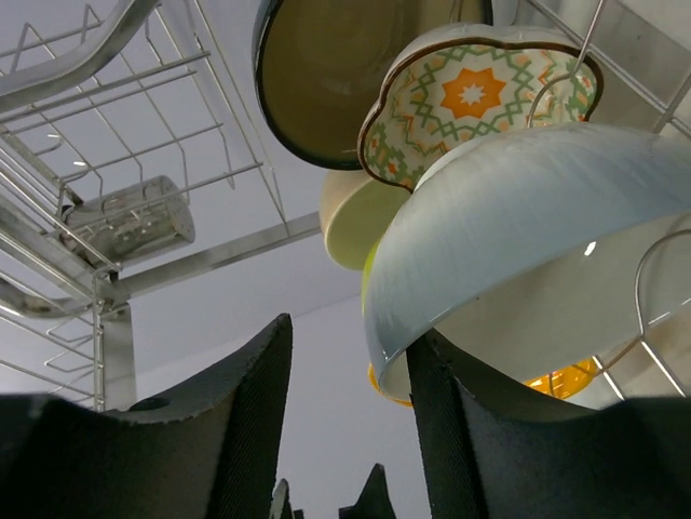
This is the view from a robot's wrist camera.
Could you estimate how far point 112,111 is from the camera? Around 39.2 cm.
Can you estimate how far point 311,329 is from point 274,69? Around 71.9 cm.
How far into the scene is point 376,503, counting from the camera? Around 38.9 cm.
Let me know the depth of point 204,397. Around 8.2 cm.
which of point 613,112 and point 486,239 does the camera see from farther away Point 613,112.
How far does point 274,69 lie from the point of view of this shot? Around 19.9 cm.
